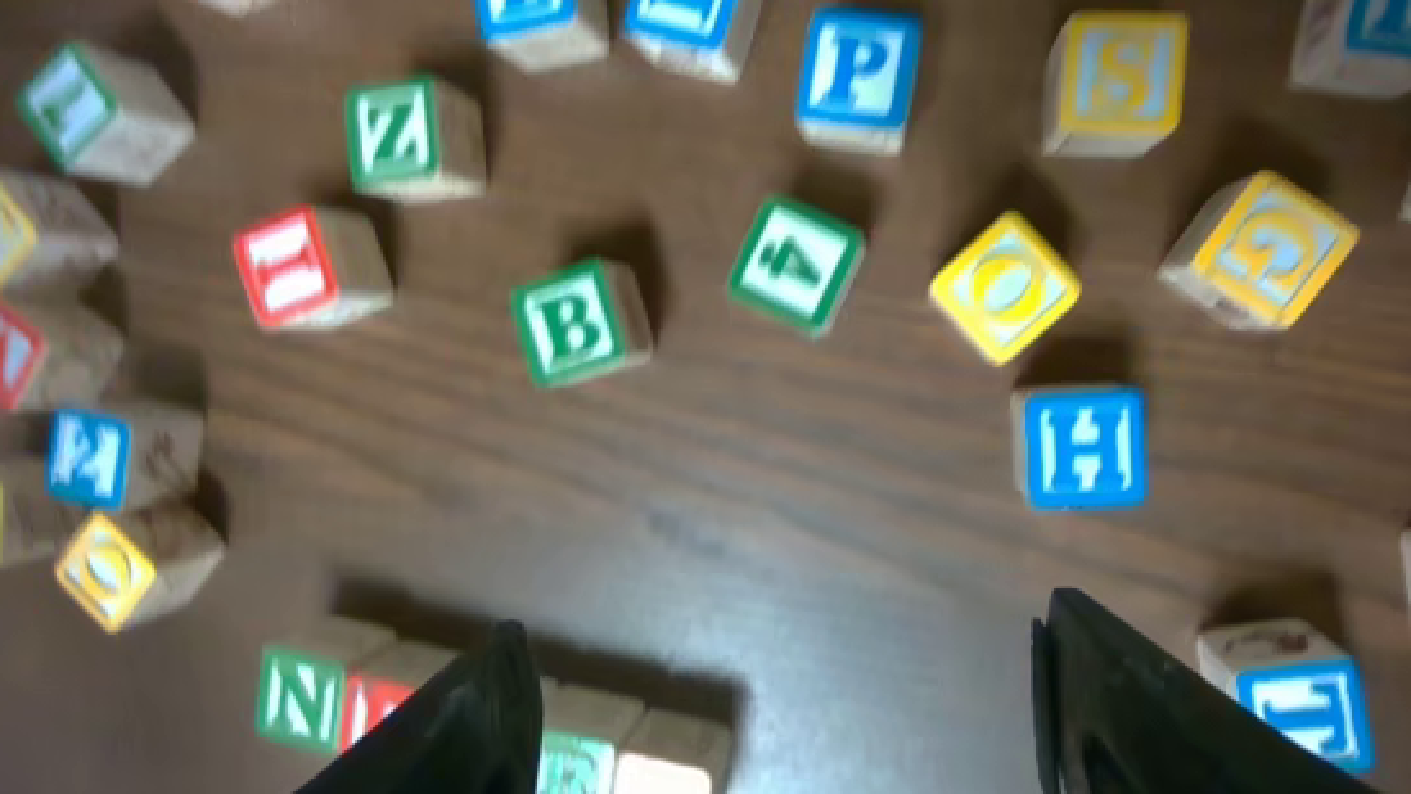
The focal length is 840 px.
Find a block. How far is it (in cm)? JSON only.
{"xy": [1399, 3], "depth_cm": 20.4}
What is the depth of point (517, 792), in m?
0.094
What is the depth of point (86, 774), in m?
0.316
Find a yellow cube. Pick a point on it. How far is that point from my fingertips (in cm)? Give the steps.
Where the fingertips would meet: at (764, 680), depth ≈ 9.5 cm
Yellow cube: at (1268, 240), depth ≈ 21.2 cm
Ahead = object depth − fingertip depth = 21.2 − 9.5 = 11.7 cm
Right of the fingertips ≈ 12.9 cm
Down from the fingertips ≈ -6.9 cm
Straight-line distance = √(ahead² + right² + down²) = √(11.7² + 12.9² + (-6.9)²) = 18.7 cm
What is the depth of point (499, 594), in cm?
28.5
